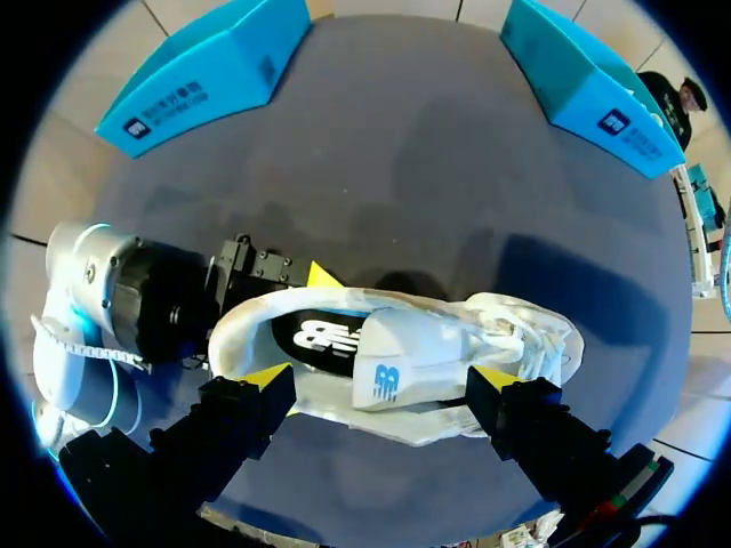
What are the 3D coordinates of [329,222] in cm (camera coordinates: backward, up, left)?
(-22.3, 5.7, 5.0)

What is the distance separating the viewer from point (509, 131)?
0.765 ft

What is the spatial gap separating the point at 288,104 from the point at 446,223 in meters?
0.258

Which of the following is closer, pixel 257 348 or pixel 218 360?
pixel 218 360

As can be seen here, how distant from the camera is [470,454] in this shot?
0.656 feet

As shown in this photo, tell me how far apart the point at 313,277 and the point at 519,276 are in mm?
196

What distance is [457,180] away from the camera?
226 millimetres

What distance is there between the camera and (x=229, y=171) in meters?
0.230

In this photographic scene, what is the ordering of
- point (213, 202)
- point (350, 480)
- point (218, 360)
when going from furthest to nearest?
point (213, 202)
point (350, 480)
point (218, 360)

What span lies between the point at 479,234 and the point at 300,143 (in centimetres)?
21.9

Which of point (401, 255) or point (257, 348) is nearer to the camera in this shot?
point (257, 348)

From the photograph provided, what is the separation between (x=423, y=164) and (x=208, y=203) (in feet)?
0.838

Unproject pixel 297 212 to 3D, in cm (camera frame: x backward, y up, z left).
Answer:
(-22.4, 6.8, 8.4)

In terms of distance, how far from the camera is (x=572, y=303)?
0.704 feet

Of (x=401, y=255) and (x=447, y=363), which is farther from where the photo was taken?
(x=401, y=255)

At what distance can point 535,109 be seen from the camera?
23.9 centimetres

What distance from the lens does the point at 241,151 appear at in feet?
0.763

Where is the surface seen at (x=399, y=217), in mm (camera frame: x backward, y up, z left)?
(-223, 60, -17)

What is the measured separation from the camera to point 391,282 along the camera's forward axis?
218 millimetres

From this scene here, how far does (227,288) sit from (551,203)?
0.338 m

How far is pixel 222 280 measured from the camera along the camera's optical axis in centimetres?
14.8

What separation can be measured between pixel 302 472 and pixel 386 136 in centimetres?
39.0

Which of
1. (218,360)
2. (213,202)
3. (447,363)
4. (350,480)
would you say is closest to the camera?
(218,360)
